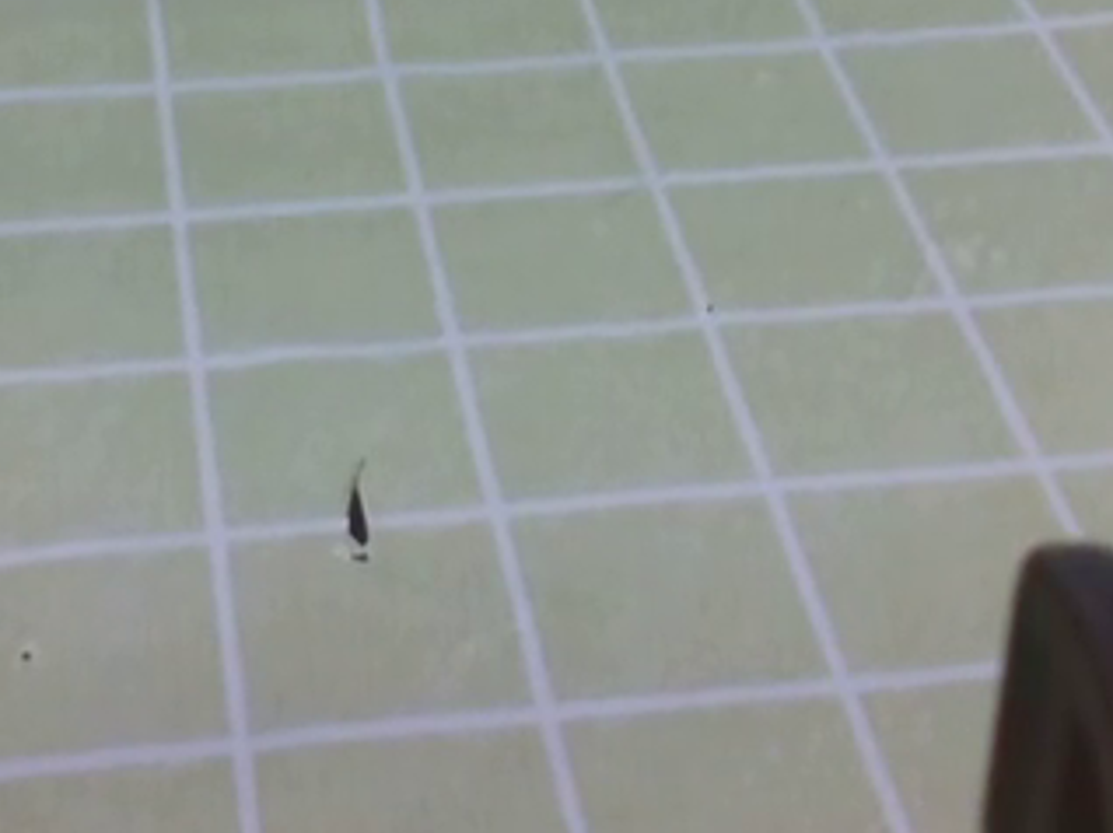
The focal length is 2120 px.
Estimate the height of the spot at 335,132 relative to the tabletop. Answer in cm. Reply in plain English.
It's 0.0 centimeters up.
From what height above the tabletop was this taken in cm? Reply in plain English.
It's 28.5 centimeters up.
